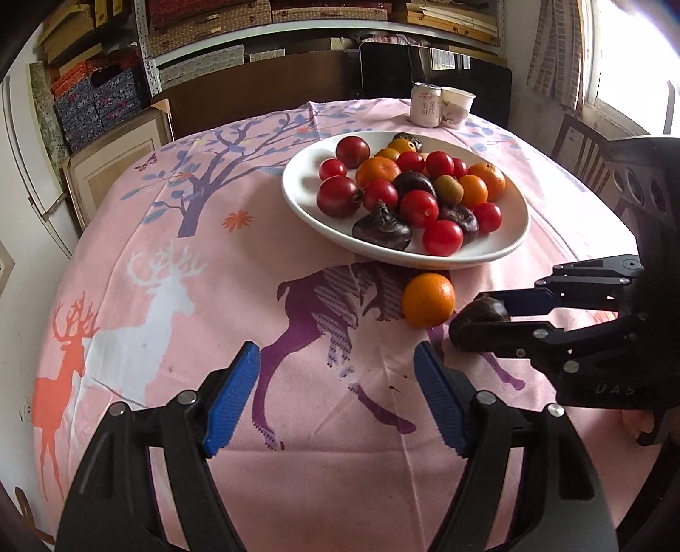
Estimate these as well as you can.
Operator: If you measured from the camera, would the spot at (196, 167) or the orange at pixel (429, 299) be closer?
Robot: The orange at pixel (429, 299)
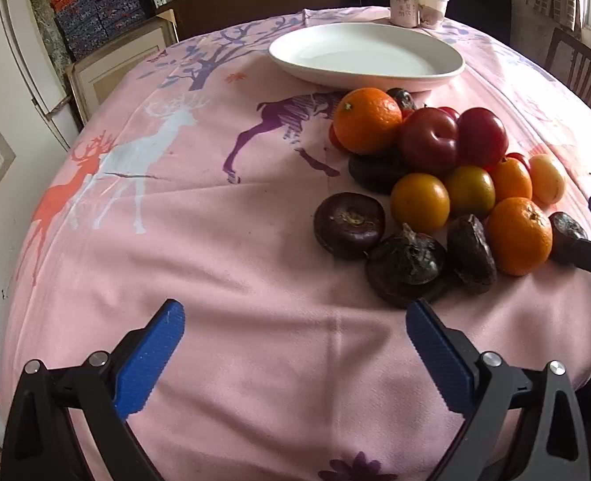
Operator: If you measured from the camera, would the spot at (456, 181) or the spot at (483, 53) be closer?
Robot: The spot at (456, 181)
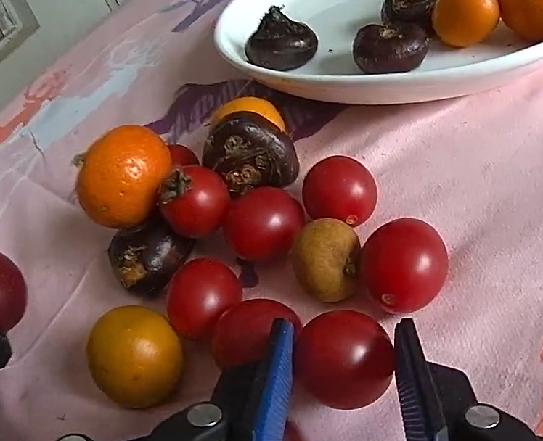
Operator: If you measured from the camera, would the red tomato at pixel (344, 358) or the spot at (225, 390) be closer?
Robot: The spot at (225, 390)
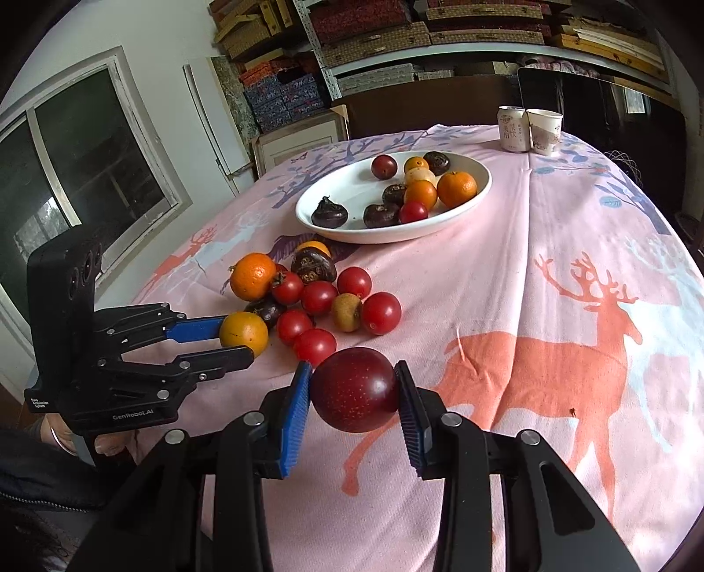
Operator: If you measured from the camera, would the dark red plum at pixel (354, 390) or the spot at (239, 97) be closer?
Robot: The dark red plum at pixel (354, 390)
